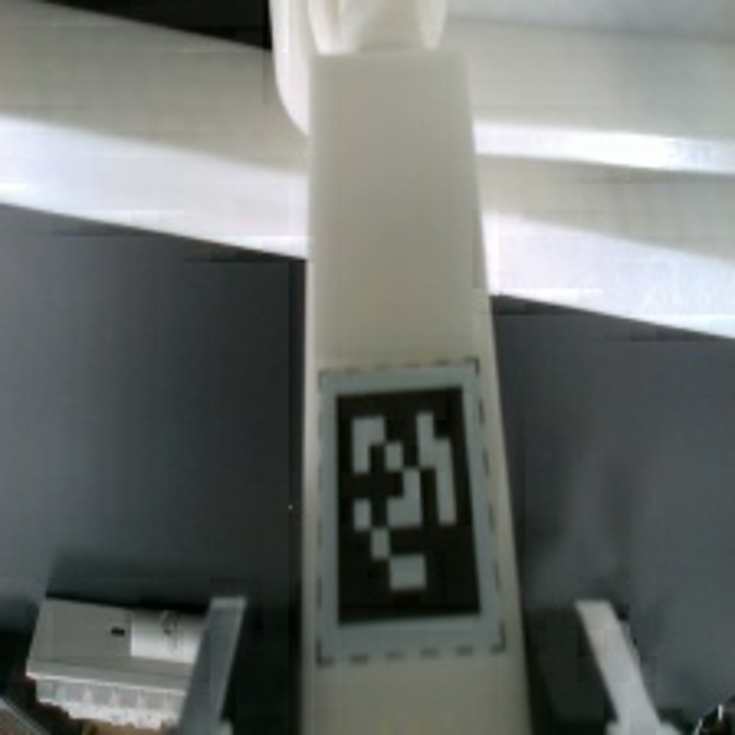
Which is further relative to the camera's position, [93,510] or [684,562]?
[684,562]

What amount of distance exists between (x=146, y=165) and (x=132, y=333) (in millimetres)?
91

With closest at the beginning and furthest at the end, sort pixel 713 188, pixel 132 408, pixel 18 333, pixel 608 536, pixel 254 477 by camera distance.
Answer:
1. pixel 713 188
2. pixel 18 333
3. pixel 132 408
4. pixel 254 477
5. pixel 608 536

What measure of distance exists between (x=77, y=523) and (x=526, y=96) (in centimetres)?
27.9

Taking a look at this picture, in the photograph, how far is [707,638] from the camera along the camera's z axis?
38.0 cm

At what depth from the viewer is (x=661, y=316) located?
179 mm

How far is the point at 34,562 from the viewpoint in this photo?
32.2 cm

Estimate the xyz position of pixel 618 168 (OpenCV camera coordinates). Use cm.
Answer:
(8.1, -3.6, 17.1)

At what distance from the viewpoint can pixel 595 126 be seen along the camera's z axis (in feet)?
0.495

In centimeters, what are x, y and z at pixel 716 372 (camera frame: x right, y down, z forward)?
(15.8, 0.3, 23.9)

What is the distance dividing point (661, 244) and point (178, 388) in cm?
20.3

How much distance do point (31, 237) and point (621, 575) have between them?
0.338 m

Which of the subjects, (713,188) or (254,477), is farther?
(254,477)

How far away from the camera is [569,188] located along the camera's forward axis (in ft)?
0.543

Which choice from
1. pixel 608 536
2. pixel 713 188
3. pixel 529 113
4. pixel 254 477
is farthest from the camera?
pixel 608 536

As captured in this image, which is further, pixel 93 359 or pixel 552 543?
pixel 552 543

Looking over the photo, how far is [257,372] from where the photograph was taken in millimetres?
240

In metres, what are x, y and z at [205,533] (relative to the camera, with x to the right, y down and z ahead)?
(-0.099, 0.057, 0.306)

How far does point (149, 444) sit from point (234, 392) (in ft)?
0.182

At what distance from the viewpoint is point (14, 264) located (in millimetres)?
209

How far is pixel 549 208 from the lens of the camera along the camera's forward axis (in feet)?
0.534

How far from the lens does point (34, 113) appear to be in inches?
5.67

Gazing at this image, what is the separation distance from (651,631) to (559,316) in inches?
8.95
